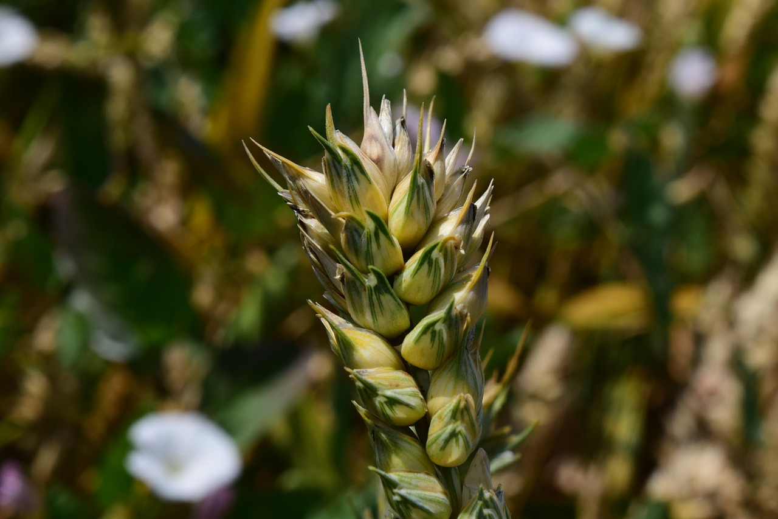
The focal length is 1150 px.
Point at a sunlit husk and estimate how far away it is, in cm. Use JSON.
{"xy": [389, 394], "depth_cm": 11.8}
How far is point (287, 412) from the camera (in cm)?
28.1
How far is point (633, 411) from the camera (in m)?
0.284
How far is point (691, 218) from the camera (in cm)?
33.9
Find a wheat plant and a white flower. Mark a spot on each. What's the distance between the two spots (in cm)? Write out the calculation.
Wheat plant: pixel (372, 283), depth ≈ 11.7 cm
White flower: pixel (182, 455), depth ≈ 26.1 cm
Difference in the image plane ≈ 6.2 cm
Depth difference = 26.1 - 11.7 = 14.4 cm
Distance = √(difference in the image plane² + depth difference²) = √(6.2² + 14.4²) = 15.7 cm
